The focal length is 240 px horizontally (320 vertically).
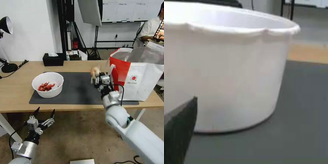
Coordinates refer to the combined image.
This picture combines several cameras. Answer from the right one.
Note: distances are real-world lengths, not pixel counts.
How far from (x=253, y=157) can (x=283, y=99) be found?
15.4 centimetres

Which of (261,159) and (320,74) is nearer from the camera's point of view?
(261,159)

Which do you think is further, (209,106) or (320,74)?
(320,74)

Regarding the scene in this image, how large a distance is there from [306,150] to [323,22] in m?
3.102

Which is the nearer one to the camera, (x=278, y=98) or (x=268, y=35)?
(x=268, y=35)

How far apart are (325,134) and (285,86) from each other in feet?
0.502

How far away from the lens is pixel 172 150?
0.110 m

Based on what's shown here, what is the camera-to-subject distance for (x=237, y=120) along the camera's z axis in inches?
11.84

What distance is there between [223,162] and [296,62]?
391 mm

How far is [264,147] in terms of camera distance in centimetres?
28.5

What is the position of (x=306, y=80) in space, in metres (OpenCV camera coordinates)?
(0.126, -0.003, 0.496)

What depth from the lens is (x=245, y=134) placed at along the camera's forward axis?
30.5 cm

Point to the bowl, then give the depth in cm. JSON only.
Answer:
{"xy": [206, 62], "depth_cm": 25.6}

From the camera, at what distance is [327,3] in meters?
2.965

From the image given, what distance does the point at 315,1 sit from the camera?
9.658 feet

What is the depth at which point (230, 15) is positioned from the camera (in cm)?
43.4

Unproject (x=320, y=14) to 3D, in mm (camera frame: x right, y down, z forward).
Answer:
(972, -655, 3133)

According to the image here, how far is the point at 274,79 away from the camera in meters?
0.312
